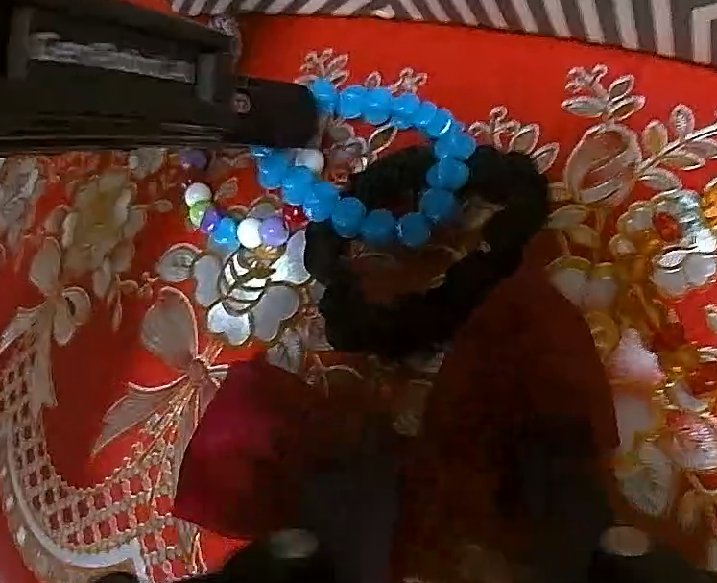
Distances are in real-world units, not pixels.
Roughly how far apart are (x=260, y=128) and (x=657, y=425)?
122 mm

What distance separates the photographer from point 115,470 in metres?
0.188

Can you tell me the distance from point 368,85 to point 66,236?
0.157 meters

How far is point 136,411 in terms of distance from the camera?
19.2 centimetres

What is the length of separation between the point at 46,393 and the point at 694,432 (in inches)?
9.12

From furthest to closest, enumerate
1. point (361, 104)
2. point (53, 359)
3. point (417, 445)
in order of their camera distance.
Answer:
1. point (53, 359)
2. point (361, 104)
3. point (417, 445)

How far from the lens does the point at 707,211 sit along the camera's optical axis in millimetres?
128

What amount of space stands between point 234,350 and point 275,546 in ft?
0.340

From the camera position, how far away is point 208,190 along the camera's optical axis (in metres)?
0.205

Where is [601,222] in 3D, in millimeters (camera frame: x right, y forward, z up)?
(61, 141, 18)

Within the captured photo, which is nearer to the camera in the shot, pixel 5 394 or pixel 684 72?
pixel 684 72

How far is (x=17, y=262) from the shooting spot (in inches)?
10.62

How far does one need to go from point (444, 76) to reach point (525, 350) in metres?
0.099

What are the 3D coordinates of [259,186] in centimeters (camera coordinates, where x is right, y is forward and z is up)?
(-3.5, 20.1, 3.6)

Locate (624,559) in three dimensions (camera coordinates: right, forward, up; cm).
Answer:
(3.6, 7.0, -3.8)

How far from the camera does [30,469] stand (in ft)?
0.695

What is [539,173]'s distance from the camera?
149mm

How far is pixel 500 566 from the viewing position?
0.123m

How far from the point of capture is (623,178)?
0.142 meters

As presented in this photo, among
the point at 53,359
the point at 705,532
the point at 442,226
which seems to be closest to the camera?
the point at 705,532

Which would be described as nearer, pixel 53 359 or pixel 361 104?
pixel 361 104

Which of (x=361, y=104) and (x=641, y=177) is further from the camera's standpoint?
(x=361, y=104)

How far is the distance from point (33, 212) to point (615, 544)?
30.4cm
